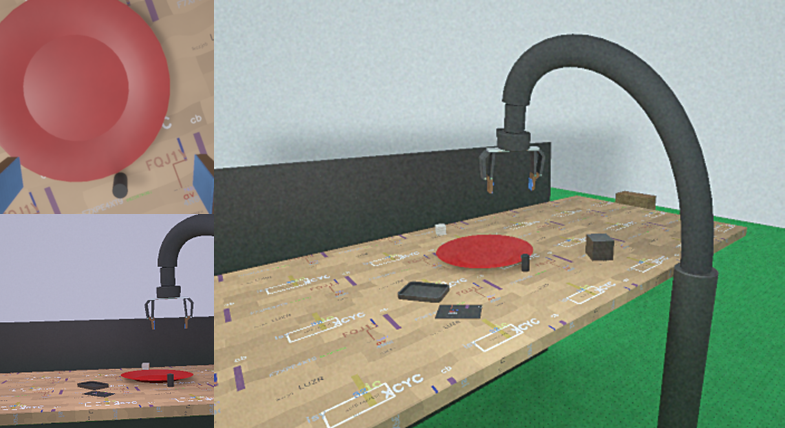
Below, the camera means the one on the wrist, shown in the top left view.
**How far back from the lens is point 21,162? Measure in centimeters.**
Approximately 30.7 cm.

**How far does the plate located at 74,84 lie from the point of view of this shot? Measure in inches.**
Approximately 12.1 in.

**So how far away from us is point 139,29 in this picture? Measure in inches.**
Approximately 11.1 in.

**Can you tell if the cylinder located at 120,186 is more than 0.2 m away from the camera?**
Yes.

